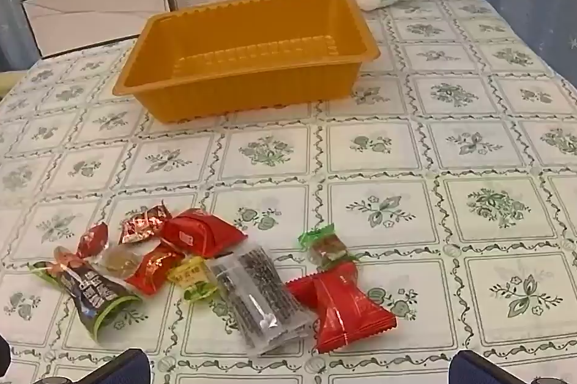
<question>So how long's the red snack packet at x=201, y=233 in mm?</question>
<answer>53 mm.</answer>
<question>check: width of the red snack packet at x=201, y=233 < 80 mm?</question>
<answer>Yes.</answer>
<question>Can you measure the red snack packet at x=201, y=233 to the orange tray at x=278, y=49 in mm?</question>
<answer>338 mm.</answer>
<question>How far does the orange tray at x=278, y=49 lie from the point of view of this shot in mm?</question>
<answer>563 mm.</answer>
